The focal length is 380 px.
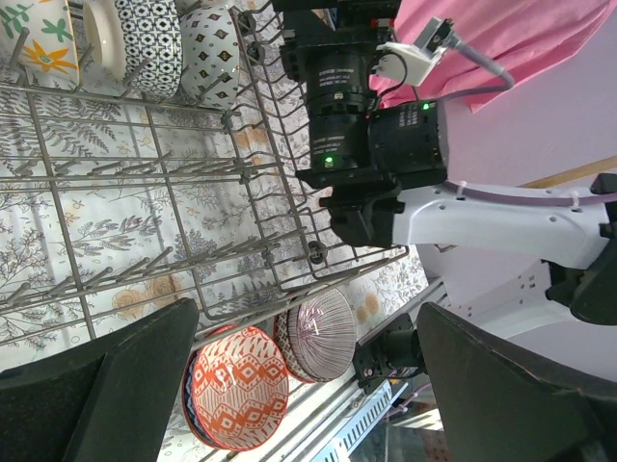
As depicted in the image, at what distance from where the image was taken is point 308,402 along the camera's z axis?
20.26 inches

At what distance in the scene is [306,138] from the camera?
25.97 inches

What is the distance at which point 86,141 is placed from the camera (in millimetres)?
385

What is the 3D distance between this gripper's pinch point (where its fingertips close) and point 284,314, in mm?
289

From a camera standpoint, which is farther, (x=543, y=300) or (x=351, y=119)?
(x=543, y=300)

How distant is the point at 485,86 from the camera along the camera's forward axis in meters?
0.73

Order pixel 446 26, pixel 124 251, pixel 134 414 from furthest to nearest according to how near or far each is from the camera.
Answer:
pixel 124 251
pixel 446 26
pixel 134 414

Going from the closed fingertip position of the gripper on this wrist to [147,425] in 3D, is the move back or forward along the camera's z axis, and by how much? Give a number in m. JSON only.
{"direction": "back", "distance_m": 0.069}

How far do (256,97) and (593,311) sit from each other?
50.5cm

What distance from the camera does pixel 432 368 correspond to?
0.298ft

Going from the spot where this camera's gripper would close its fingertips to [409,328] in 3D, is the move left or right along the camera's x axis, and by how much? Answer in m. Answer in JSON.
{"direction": "right", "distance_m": 0.033}

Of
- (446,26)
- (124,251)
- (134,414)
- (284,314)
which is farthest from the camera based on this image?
(284,314)

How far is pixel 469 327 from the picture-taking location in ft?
0.32

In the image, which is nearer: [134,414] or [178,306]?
[134,414]

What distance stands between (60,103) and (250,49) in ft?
1.05

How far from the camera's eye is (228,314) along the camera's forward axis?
0.44m

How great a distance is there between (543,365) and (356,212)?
28.0cm

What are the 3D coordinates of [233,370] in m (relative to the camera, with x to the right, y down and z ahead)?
(-0.086, 0.148, 0.413)

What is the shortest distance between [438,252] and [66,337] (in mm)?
795

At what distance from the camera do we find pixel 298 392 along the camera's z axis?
50.6 centimetres

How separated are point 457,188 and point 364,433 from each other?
421 mm

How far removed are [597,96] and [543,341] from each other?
50.3 cm

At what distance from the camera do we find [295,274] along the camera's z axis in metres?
0.56

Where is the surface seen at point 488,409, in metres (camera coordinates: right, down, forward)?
(0.030, 0.029, 0.063)

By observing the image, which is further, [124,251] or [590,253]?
[124,251]

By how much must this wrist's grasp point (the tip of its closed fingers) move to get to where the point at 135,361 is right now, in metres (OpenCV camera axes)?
(-0.032, 0.007, -0.074)

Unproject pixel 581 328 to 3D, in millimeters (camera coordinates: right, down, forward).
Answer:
(557, 191, 763)
